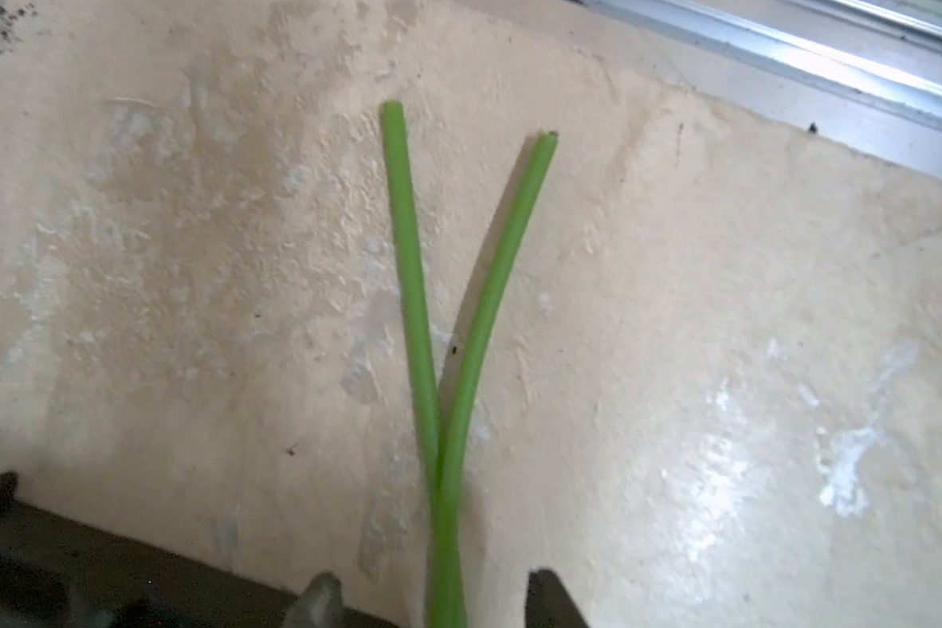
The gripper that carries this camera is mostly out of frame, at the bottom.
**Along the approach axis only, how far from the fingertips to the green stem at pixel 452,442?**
I'd say 3.2 cm.

